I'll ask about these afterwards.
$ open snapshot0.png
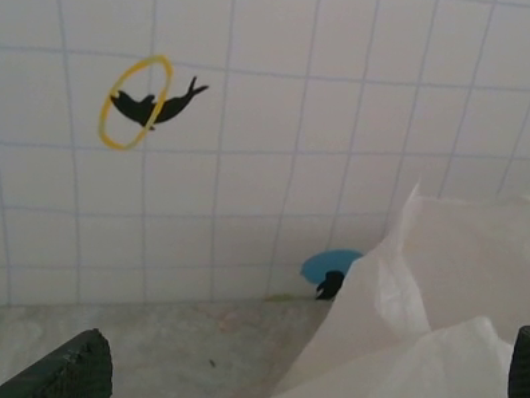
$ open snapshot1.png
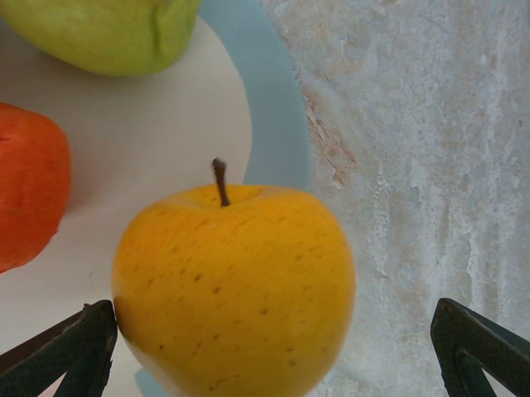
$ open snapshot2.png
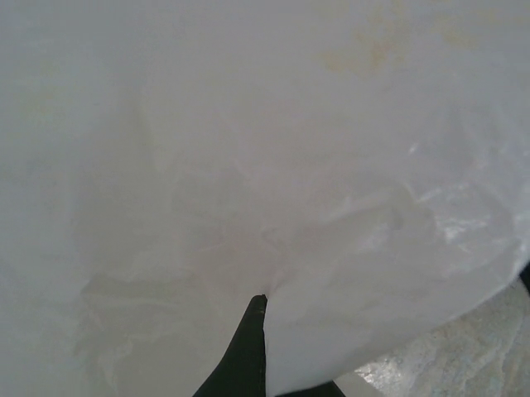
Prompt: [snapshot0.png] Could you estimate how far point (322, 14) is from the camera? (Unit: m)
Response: 0.494 meters

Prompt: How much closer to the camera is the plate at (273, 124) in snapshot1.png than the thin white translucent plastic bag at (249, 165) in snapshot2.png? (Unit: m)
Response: 0.086 meters

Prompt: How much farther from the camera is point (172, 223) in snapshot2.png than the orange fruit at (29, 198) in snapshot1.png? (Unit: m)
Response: 0.151 meters

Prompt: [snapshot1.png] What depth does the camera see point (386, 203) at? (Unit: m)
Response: 0.188 meters

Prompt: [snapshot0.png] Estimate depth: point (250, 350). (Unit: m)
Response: 0.578 meters

